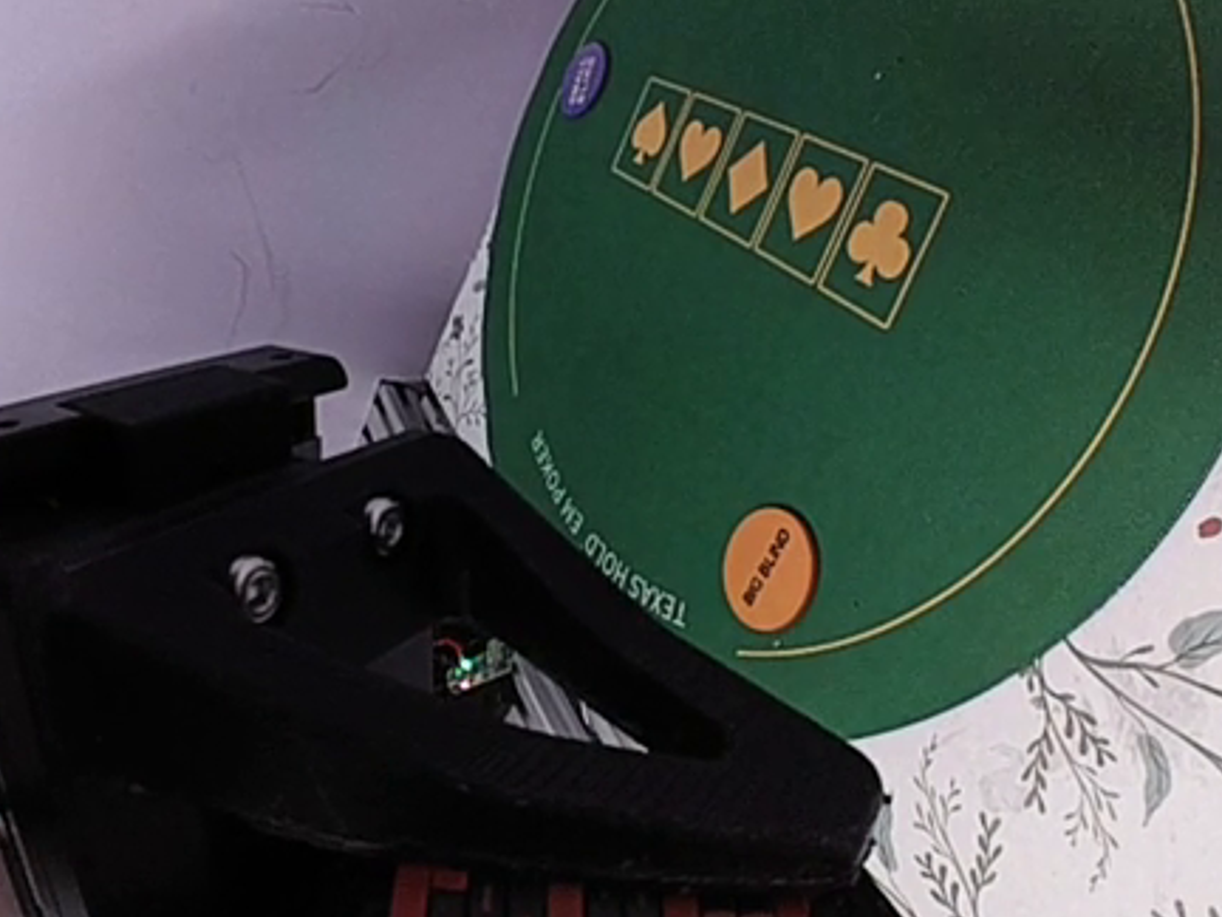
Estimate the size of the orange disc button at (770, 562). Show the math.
True span ≈ 4.9 cm
Opposite edges: (770, 508), (770, 632)
Span in the image = 632 − 508 = 124 px
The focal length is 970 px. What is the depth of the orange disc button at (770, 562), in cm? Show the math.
Distance from the camera = focal length × true span ÷ span in the image = 970 × 4.9 ÷ 124 = 38.3 cm
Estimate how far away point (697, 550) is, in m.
0.412
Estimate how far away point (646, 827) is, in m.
0.074
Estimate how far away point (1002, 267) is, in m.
0.307
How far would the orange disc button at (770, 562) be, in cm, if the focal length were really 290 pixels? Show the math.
Distance from the camera = focal length × true span ÷ span in the image = 290 × 4.9 ÷ 124 = 11.5 cm
